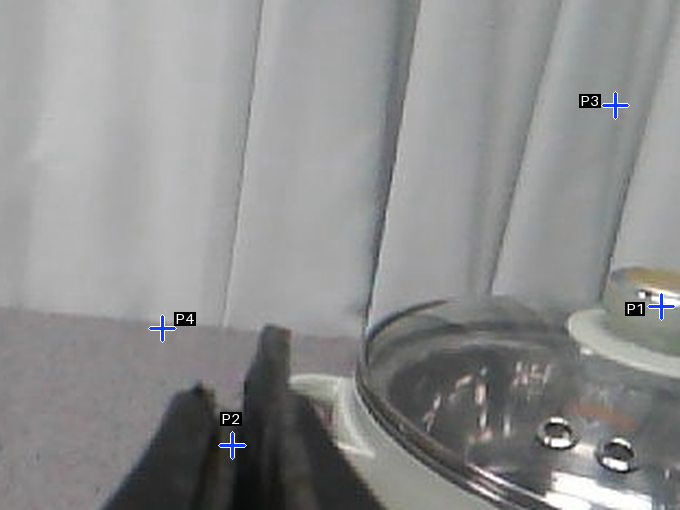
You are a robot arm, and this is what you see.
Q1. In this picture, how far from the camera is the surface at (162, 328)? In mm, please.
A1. around 831 millimetres

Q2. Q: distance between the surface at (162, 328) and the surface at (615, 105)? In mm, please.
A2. around 394 millimetres

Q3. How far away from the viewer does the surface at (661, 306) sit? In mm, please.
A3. around 441 millimetres

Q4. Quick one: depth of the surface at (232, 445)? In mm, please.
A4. around 121 millimetres

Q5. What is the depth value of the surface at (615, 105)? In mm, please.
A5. around 852 millimetres

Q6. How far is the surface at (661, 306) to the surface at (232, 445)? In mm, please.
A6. around 350 millimetres

